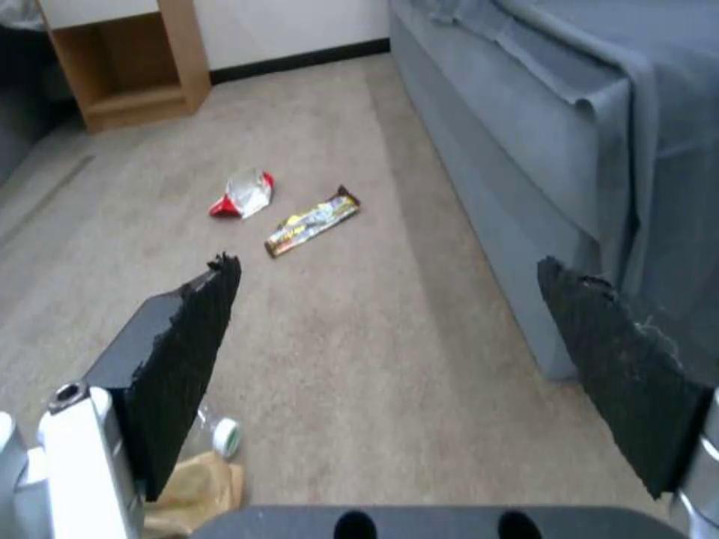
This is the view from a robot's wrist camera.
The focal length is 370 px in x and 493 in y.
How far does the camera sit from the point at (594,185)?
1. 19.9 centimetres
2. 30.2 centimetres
2. 30.2 centimetres
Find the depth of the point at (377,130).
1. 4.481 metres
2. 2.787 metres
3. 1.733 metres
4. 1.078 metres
4. 1.078 metres
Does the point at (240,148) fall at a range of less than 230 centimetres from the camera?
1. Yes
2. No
1. Yes
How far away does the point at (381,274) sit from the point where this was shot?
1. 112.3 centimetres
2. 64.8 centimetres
2. 64.8 centimetres
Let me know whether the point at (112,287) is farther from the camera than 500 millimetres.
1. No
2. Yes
2. Yes
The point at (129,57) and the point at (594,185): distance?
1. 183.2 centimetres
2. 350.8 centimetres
1. 183.2 centimetres
